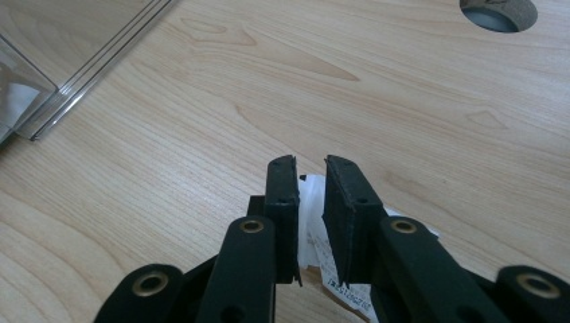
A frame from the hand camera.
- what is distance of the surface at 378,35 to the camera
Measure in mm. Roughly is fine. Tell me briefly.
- 193mm, roughly.
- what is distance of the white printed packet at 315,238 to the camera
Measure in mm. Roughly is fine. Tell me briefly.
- 108mm, roughly.
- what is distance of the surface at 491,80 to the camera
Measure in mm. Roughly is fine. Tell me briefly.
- 173mm, roughly.
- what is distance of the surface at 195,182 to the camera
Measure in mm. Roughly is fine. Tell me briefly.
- 151mm, roughly.
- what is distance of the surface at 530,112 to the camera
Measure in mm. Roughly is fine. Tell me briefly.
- 163mm, roughly.
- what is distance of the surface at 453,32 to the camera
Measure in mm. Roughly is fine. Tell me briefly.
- 192mm, roughly.
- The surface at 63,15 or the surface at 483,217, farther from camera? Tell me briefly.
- The surface at 63,15, I'd say.
